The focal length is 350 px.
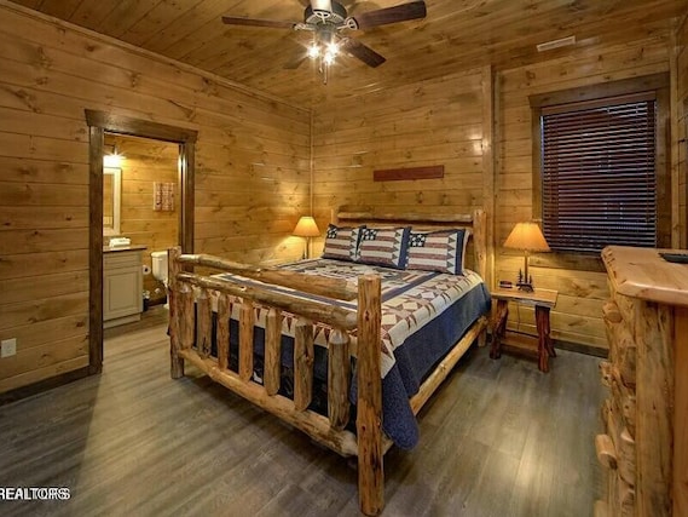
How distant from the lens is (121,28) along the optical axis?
2.60 metres

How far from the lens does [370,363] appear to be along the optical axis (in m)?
1.43

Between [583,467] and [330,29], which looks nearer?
[583,467]

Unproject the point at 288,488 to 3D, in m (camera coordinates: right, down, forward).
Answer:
(-0.25, 1.05, 1.59)

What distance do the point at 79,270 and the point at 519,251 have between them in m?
3.73

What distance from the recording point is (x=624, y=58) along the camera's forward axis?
2782 millimetres

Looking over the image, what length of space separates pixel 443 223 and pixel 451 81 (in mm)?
1427

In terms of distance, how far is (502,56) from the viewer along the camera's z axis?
3062mm

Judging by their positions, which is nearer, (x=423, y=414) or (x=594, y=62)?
(x=423, y=414)

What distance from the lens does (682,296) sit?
660 mm

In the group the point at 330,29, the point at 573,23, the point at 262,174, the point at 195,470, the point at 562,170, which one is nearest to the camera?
the point at 195,470

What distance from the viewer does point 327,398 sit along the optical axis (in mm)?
1727

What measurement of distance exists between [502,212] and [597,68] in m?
1.36

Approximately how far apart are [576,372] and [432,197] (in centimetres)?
204

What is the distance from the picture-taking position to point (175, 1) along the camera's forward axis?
7.55 feet

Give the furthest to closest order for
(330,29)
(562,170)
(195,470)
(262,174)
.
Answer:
1. (262,174)
2. (562,170)
3. (330,29)
4. (195,470)

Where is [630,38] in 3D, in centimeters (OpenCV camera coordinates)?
(223, -171, 270)

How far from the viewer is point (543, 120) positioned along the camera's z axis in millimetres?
3144

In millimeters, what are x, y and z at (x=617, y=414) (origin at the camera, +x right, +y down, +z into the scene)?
(811, 462, 1029)

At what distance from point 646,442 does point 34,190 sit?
335 cm

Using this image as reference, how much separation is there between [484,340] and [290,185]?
2845 millimetres

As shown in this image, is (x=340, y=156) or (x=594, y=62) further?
(x=340, y=156)

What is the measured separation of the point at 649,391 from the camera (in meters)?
0.75
